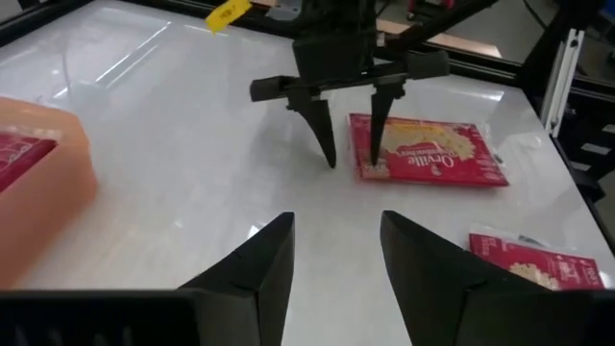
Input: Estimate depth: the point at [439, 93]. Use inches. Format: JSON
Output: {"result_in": 18.2}
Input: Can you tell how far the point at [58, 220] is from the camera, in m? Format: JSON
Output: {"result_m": 0.230}
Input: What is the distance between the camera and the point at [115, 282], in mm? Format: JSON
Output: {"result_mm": 220}
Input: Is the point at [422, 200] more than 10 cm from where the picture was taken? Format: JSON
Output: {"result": true}
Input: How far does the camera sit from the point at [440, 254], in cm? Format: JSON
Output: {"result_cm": 7.1}
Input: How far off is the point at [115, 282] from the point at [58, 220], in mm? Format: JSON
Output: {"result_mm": 66}
